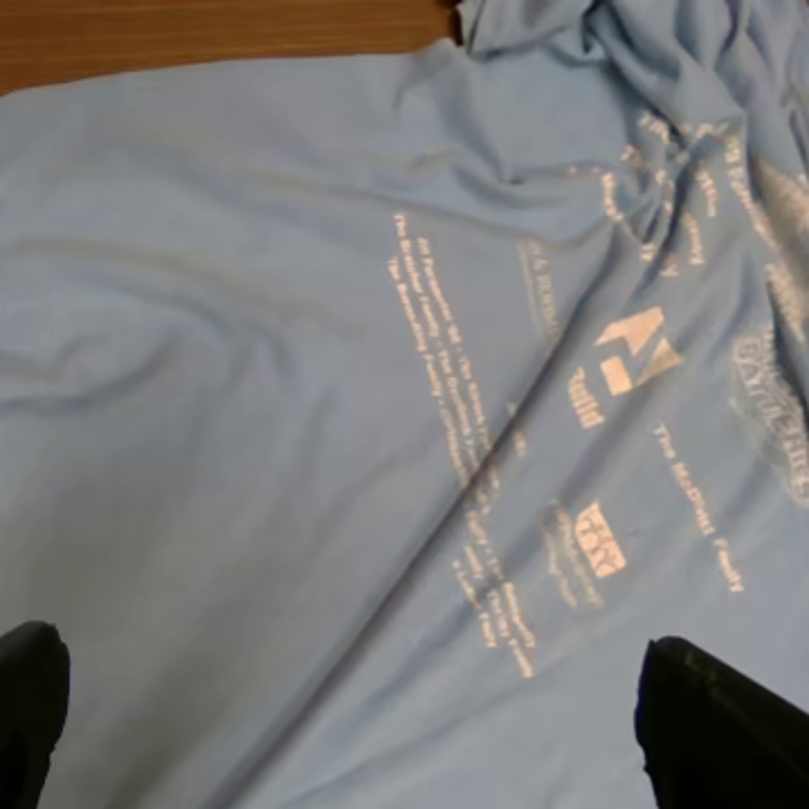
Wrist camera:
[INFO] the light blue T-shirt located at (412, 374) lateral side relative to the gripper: right
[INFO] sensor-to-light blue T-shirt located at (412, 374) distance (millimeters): 355
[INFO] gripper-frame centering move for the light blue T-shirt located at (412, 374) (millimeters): 27 to the right, then 70 down
